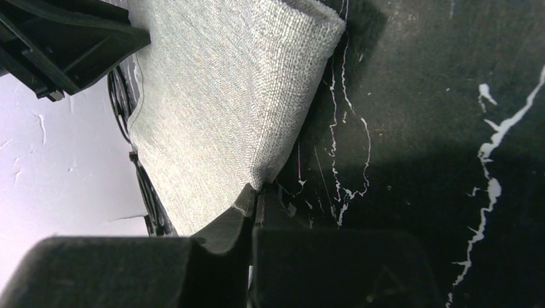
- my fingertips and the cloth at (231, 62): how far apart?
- 7 cm
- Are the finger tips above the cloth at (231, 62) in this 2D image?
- no
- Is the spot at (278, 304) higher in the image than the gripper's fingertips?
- no
